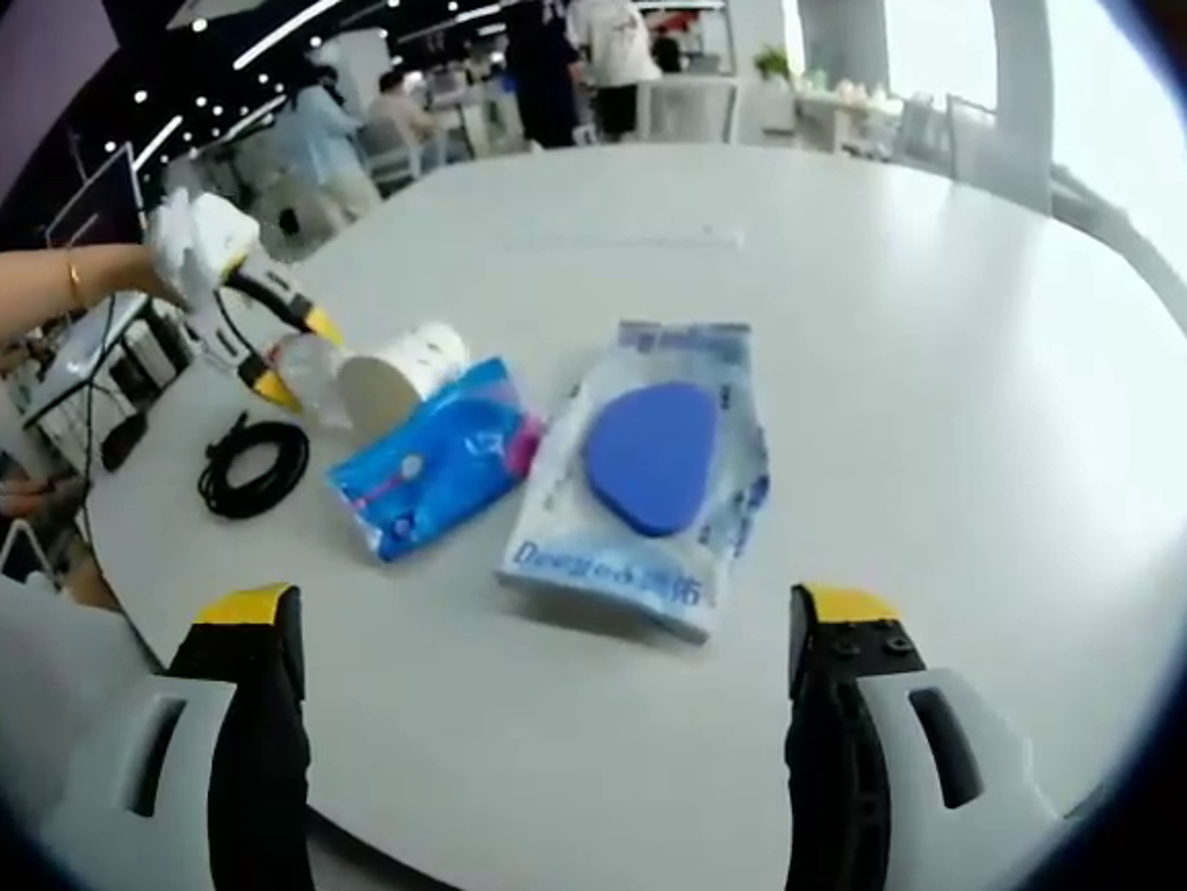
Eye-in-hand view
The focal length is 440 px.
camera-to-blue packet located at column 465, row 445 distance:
25.4 centimeters.
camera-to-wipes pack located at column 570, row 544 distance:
20.2 centimeters.
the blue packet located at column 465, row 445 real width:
6.8 centimeters.
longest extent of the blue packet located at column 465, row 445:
11.7 centimeters.
